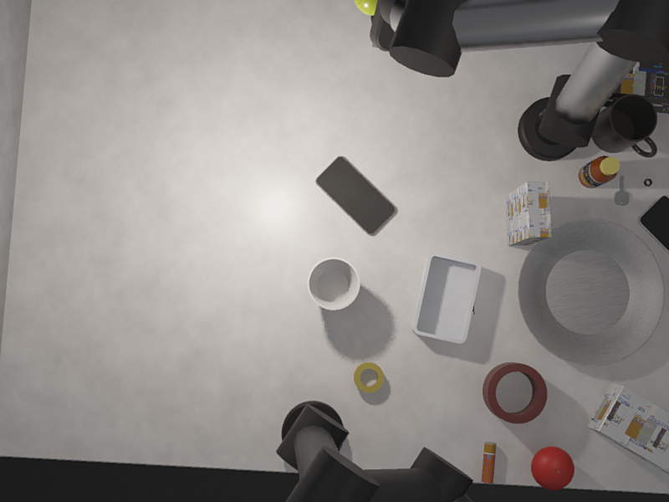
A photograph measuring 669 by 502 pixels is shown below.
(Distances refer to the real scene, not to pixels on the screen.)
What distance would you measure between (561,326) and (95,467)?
135.1 cm

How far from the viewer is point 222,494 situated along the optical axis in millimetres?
2342

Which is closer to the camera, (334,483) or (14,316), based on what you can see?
(334,483)

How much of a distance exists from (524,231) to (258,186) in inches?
18.97

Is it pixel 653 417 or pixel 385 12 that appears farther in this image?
pixel 653 417

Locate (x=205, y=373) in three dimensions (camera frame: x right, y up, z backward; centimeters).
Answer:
(-23.1, -21.9, -158.2)

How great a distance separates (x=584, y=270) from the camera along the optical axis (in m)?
1.607

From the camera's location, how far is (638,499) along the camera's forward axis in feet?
7.761

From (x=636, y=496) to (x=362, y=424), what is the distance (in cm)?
114.5

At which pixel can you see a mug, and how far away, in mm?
(627, 122), 1630 mm

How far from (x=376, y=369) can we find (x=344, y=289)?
15.3 cm

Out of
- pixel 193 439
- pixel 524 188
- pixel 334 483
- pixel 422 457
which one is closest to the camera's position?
pixel 334 483

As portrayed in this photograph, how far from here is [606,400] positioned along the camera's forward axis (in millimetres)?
1568

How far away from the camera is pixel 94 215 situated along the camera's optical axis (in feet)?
5.247

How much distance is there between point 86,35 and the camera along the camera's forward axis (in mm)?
1624

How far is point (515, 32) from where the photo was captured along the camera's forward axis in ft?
3.434

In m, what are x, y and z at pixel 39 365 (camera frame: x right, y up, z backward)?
(-0.525, -0.203, -1.576)

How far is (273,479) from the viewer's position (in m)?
2.348
